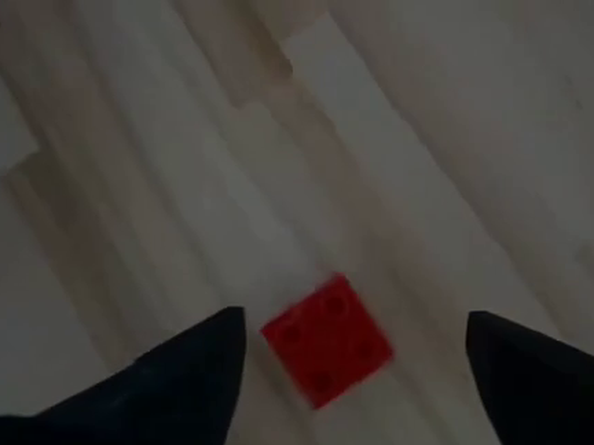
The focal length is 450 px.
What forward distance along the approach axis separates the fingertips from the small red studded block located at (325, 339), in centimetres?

2.8 centimetres

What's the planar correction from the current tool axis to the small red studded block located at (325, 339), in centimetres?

0.8 centimetres left, then 2.2 centimetres down

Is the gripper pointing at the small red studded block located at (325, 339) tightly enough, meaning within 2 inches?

yes

